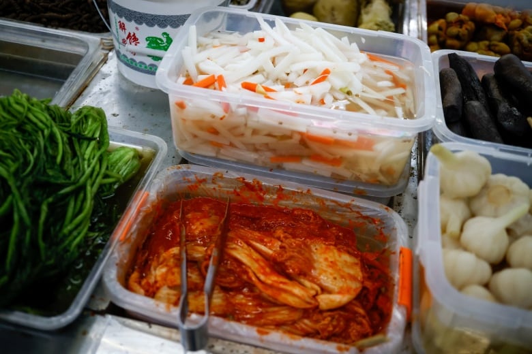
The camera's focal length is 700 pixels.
Which is at less depth: the shredded white radish or the serving tongs at pixel <200, 328>?
Answer:
serving tongs
Work out how far the plastic container at pixel <269, 195> is from the camera's viewpoint. I need it in centimetres.
Answer:
86.3
What's the camera's distance to the white plastic tub at pixel <301, 114>? I need it in centimetres.
Answer:
82.0
Which is the far one, point <352, 99> or point <39, 206>?
Answer:
point <352, 99>
Let me know the depth of point <17, 59>. I need it in centimetres.
Answer:
113.8
Find the real distance, not the image one, between the white plastic tub at pixel <301, 114> and the dark pickled vegetable at pixel <467, 79>. I need it in centimetres.
Answer:
27.6
Distance of the plastic container at pixel <269, 195> relative to the vegetable in clear tub at pixel <271, 199>? I need it in centimetres.
Answer:
0.7
